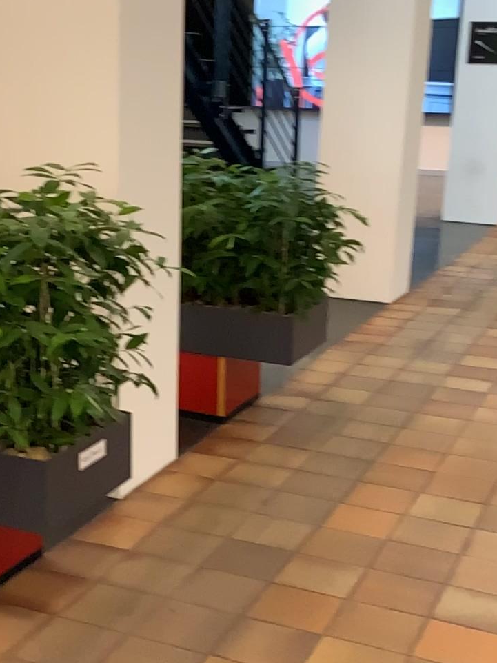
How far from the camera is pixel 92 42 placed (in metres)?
3.69

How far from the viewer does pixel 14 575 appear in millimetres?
3374

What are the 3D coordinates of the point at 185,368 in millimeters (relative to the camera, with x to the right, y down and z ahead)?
(-266, 157, 4660)

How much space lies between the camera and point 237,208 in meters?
4.82

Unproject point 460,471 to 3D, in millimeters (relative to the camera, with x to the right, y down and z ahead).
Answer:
(848, 564, 4437)

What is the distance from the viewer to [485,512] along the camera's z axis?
4055 mm

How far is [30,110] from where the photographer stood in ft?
12.6

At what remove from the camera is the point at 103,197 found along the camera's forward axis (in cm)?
363

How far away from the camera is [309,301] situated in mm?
4876

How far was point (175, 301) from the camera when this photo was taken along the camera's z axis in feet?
14.4

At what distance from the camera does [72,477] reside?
3.11 metres

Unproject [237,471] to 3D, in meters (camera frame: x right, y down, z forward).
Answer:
(-0.04, 0.55, 4.33)
